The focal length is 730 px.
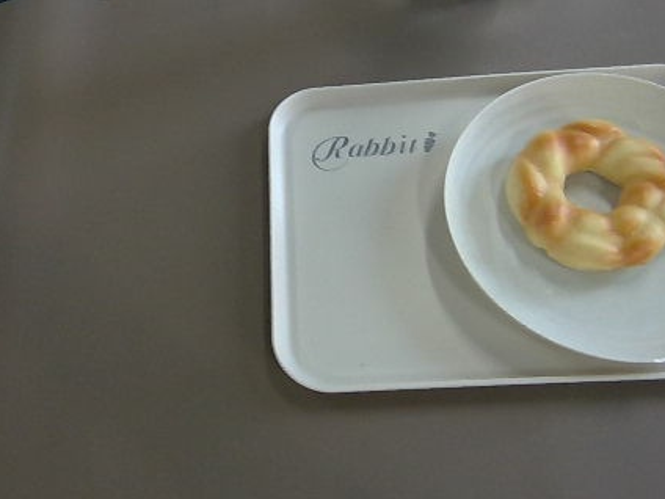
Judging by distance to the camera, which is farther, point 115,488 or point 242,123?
point 242,123

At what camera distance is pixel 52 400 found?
0.507 meters

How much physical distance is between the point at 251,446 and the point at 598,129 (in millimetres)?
316

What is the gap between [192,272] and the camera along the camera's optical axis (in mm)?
524

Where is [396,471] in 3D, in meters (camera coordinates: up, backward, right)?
(-0.138, -0.462, 0.039)

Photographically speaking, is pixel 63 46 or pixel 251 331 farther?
pixel 63 46

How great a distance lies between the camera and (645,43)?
1.748 ft

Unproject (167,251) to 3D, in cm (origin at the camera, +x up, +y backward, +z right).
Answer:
(-0.2, -53.2, -12.2)

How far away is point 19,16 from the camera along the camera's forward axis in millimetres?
625

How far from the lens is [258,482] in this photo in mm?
471

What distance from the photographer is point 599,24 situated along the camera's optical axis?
543 millimetres

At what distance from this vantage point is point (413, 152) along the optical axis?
0.531 meters

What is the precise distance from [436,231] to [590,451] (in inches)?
6.62

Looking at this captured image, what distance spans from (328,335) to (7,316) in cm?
24.2

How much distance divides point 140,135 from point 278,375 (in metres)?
0.222

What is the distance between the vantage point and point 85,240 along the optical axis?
54.4 cm

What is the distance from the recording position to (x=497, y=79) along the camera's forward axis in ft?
1.772

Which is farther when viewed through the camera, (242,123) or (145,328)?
(242,123)

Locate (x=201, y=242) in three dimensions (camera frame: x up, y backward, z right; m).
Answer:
(0.005, -0.531, -0.096)

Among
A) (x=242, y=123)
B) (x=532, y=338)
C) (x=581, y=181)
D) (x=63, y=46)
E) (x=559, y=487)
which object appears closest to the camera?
(x=559, y=487)

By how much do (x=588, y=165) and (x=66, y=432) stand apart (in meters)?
0.402

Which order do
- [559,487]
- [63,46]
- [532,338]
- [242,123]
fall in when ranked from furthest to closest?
1. [63,46]
2. [242,123]
3. [532,338]
4. [559,487]

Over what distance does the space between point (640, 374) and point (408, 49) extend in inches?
11.09
